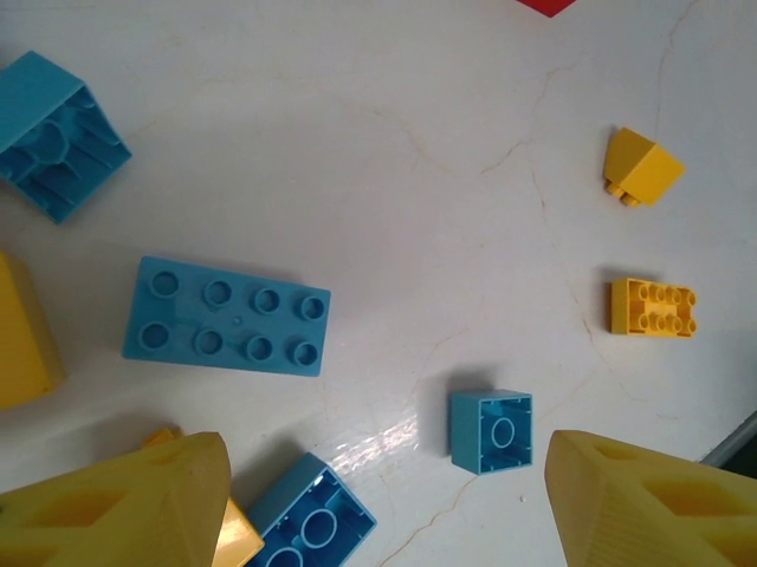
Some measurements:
Find the true width of the long blue lego at (227, 314).
Options: 0.003 m | 0.007 m | 0.014 m | 0.031 m
0.031 m
Find the true width of the small blue cube at (491, 431).
Options: 0.061 m | 0.038 m | 0.023 m
0.038 m
How much length does the long blue lego at (227, 314) have?
Options: 0.113 m | 0.063 m
0.063 m
In this image, which is closer: the small blue cube at (491, 431) or the long blue lego at (227, 314)?
Options: the small blue cube | the long blue lego
the long blue lego
Taking depth into account, what's the distance between the long blue lego at (227, 314) and the small blue cube at (491, 431)?
Options: 0.057 m | 0.121 m
0.121 m
